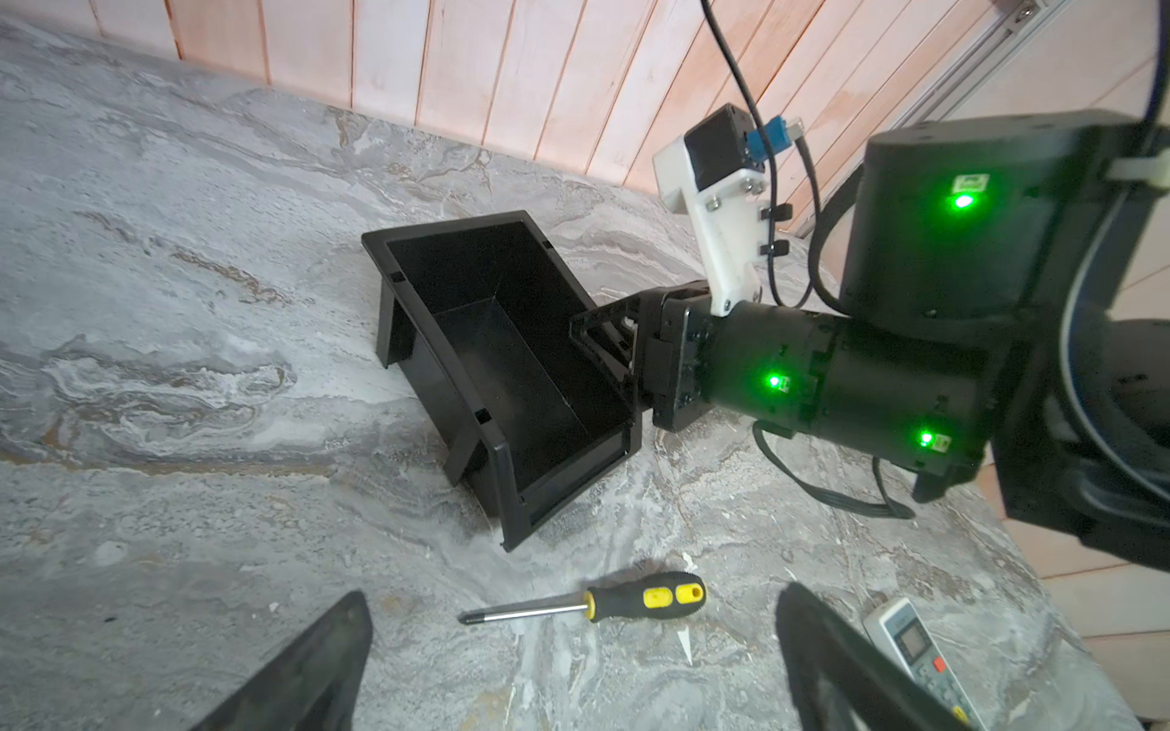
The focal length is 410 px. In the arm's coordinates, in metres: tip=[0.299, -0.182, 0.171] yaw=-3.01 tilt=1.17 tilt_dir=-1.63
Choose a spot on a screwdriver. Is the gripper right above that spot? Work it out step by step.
Screwdriver: at (668, 595)
Going straight down, the gripper lands at: (452, 663)
Gap right in the picture ≈ 0.121 m
Gap up in the picture ≈ 0.034 m
Picture right, in the arm's axes = (cos(yaw), sin(yaw)) = (cos(-3.01), sin(-3.01)) = (-0.991, -0.131)
Picture up, in the arm's axes = (-sin(yaw), cos(yaw)) = (0.131, -0.991)
Move = gap right × picture right + gap up × picture up = 0.121 × (-0.991, -0.131) + 0.034 × (0.131, -0.991) = (-0.115, -0.050) m
Goal = tip + move = (0.299, -0.182) + (-0.115, -0.050) = (0.184, -0.232) m
Distance to move = √((-0.115)² + (-0.050)²) = 0.125 m
Lined up (within 0.02 m)? 0.125 ≥ 0.02, so no
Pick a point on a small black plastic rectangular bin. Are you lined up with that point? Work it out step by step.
Small black plastic rectangular bin: at (481, 293)
Going straight down, the gripper lands at: (452, 663)
Gap right in the picture ≈ -0.022 m (measured parallel to the ground, though from here the point appears right of the landing spot)
Gap up in the picture ≈ 0.231 m
Picture right, in the arm's axes = (cos(yaw), sin(yaw)) = (cos(-3.01), sin(-3.01)) = (-0.991, -0.131)
Picture up, in the arm's axes = (-sin(yaw), cos(yaw)) = (0.131, -0.991)
Move = gap right × picture right + gap up × picture up = -0.022 × (-0.991, -0.131) + 0.231 × (0.131, -0.991) = (0.052, -0.226) m
Goal = tip + move = (0.299, -0.182) + (0.052, -0.226) = (0.351, -0.408) m
Distance to move = √(0.052² + (-0.226)²) = 0.232 m
Lined up (within 0.02 m)? 0.232 ≥ 0.02, so no
